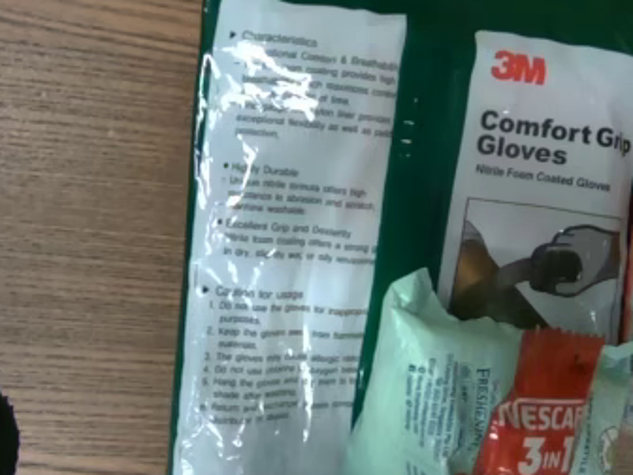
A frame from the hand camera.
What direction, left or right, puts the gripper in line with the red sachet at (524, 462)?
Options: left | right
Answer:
right
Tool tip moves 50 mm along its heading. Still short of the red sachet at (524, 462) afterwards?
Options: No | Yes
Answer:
No
